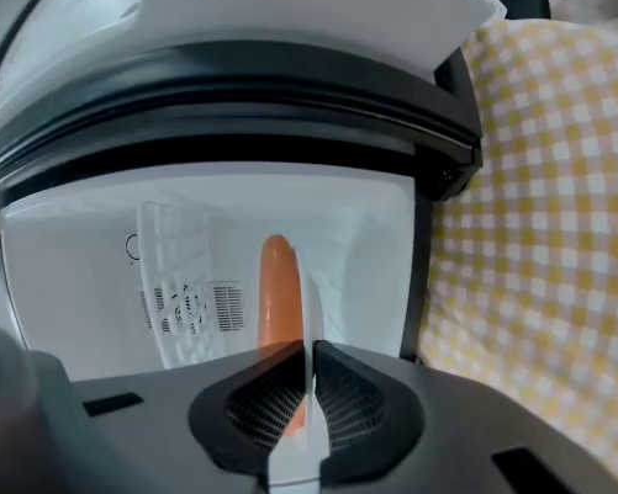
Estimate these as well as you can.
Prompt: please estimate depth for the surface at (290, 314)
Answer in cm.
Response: Roughly 12.1 centimeters.

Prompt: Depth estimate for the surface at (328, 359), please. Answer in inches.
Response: Roughly 3.5 inches.

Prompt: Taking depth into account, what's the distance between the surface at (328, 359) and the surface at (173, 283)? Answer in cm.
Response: Roughly 16.8 centimeters.

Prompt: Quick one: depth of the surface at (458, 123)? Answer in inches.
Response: Roughly 2.7 inches.

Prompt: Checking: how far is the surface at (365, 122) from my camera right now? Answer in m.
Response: Roughly 0.071 meters.

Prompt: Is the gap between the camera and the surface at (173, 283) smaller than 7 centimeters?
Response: No.

